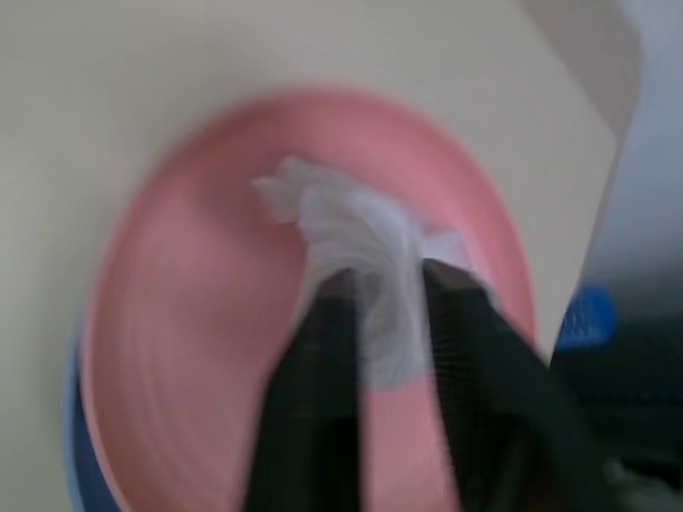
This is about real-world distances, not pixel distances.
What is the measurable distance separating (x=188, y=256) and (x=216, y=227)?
1.6 centimetres

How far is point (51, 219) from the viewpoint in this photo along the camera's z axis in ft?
0.54

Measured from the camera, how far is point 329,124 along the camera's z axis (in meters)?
0.21

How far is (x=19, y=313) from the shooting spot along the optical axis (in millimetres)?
152

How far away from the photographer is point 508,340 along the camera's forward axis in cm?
7.0

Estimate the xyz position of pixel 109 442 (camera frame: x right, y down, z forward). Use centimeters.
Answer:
(-7.4, 6.0, 14.1)

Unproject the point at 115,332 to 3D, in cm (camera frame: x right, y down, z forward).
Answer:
(-7.7, 2.6, 15.2)

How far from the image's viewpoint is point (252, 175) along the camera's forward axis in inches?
7.43

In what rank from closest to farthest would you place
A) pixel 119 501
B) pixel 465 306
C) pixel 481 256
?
1. pixel 465 306
2. pixel 119 501
3. pixel 481 256

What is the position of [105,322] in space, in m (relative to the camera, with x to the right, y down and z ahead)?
(-0.080, 0.023, 0.150)

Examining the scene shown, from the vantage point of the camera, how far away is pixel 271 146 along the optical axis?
0.640 ft

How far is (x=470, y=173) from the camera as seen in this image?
0.25m

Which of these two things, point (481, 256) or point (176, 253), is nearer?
point (176, 253)

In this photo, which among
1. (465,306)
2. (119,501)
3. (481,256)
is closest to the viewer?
(465,306)

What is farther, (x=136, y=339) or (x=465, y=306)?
(x=136, y=339)

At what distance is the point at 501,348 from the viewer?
2.68 inches

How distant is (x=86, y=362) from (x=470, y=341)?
0.13 m

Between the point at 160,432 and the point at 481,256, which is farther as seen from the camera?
the point at 481,256

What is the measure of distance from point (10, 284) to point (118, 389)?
0.05 m

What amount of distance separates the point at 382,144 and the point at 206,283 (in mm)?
108

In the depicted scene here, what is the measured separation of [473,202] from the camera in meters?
0.24
